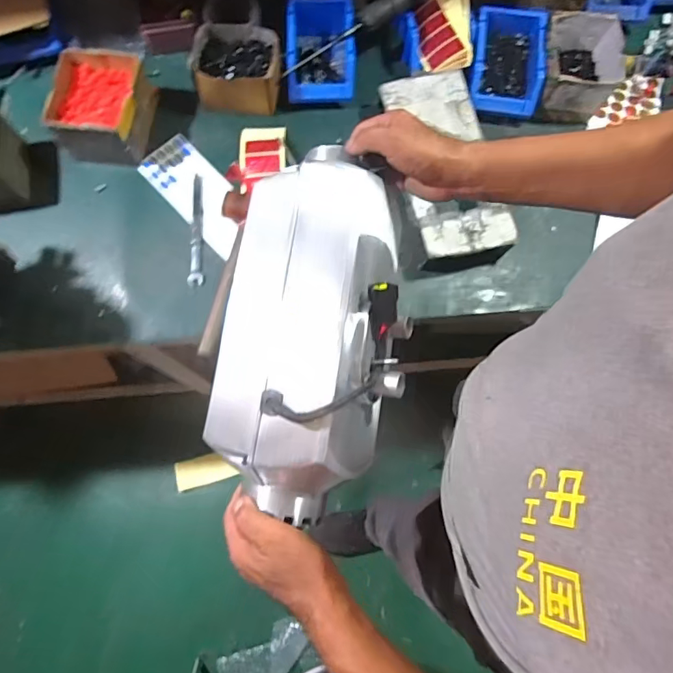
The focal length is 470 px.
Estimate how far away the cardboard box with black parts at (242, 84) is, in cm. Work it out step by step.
Edges: (235, 24), (235, 113)
Physical span across the view ≈ 15.8 cm
Apparent span = 113 - 24 = 89 px
Depth = focal length · physical span / apparent span = 470 · 15.8 / 89 = 83.4 cm
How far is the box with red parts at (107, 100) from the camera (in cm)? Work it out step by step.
Edges: (100, 49), (100, 163)
Physical span across the view ≈ 20.0 cm
Apparent span = 163 - 49 = 114 px
Depth = focal length · physical span / apparent span = 470 · 20.0 / 114 = 82.5 cm
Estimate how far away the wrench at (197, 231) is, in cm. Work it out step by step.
Edges: (196, 175), (195, 287)
Physical span across the view ≈ 19.0 cm
Apparent span = √((196 - 195)² + (287 - 175)²) = 112 px
Depth = focal length · physical span / apparent span = 470 · 19.0 / 112 = 79.7 cm
